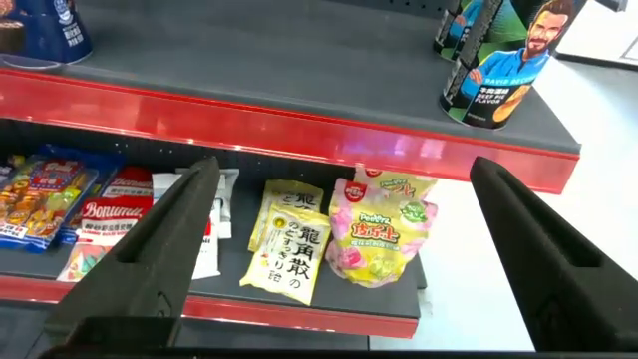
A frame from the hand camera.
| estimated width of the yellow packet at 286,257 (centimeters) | 12 |
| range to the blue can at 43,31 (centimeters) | 25 |
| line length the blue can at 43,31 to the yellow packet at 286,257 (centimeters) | 49 |
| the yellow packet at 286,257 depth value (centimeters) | 63 |
